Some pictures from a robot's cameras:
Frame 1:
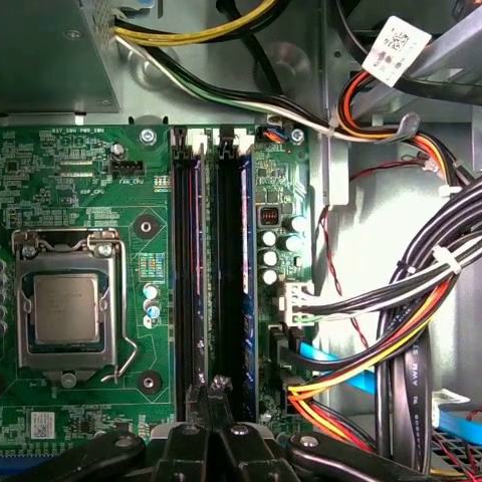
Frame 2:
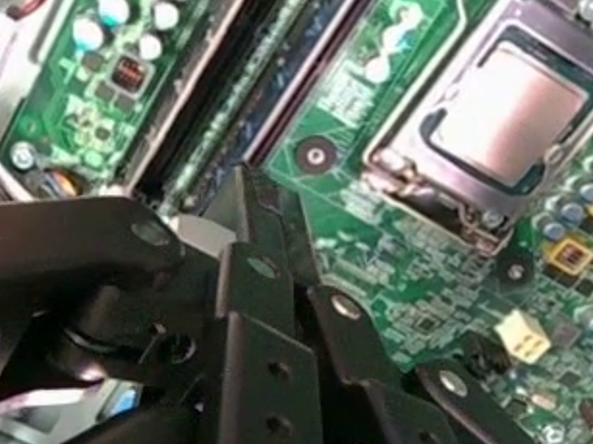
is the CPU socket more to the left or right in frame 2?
right
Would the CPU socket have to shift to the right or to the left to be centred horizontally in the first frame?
right
